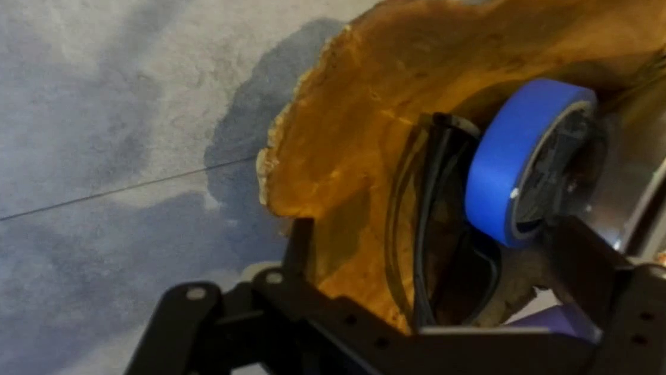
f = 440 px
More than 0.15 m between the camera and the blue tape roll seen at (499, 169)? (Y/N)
Y
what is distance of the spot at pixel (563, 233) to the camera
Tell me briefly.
0.15 m from the camera.
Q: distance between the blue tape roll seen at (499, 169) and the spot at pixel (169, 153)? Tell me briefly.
Estimated: 0.17 m.
